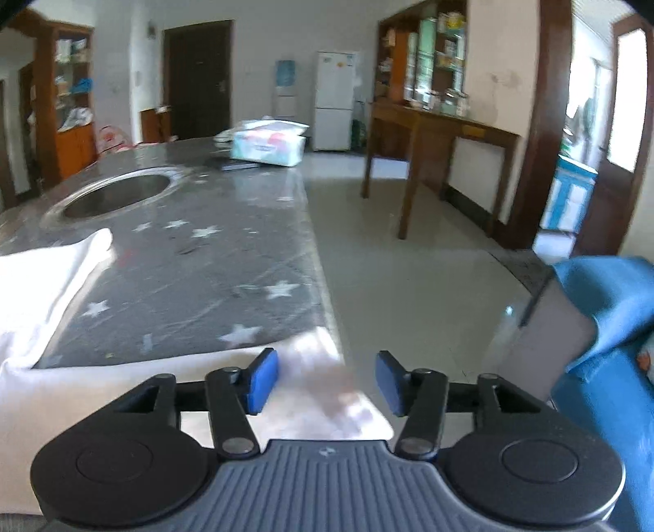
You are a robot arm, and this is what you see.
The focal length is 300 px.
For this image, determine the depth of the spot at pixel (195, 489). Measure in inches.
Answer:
That's 1.6 inches.
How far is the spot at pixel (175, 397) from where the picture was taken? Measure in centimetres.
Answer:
I'd say 7.5 centimetres.
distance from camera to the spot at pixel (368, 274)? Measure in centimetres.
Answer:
The spot at pixel (368, 274) sits about 147.8 centimetres away.
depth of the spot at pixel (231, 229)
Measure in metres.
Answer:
It's roughly 0.316 metres from the lens.
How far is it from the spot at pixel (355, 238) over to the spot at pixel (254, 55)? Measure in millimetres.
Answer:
Roughly 3463 millimetres in a straight line.
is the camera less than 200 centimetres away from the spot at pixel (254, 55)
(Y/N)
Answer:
N
